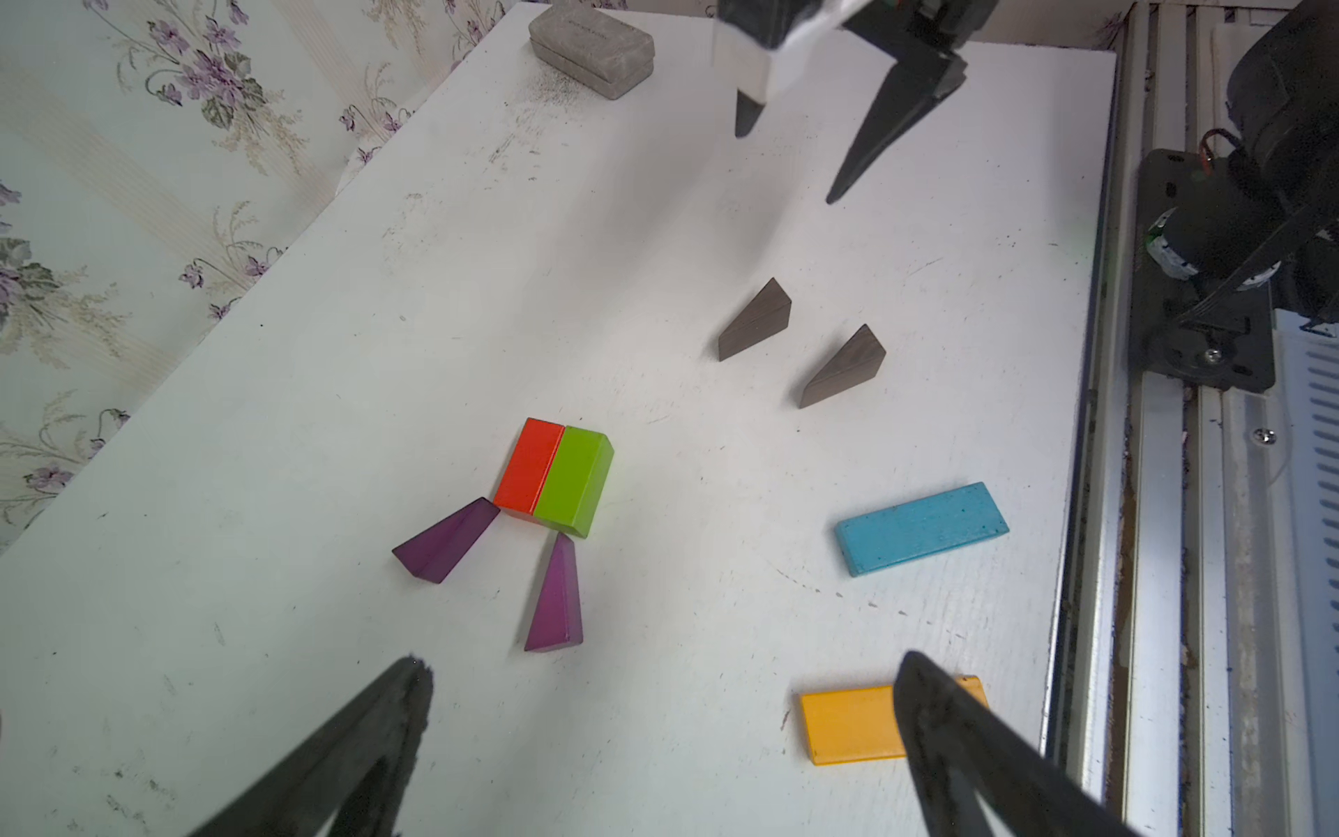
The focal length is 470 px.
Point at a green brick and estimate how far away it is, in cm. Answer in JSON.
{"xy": [569, 498], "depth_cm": 29.4}
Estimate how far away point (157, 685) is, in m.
0.308
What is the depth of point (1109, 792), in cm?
22.7
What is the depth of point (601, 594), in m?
0.294
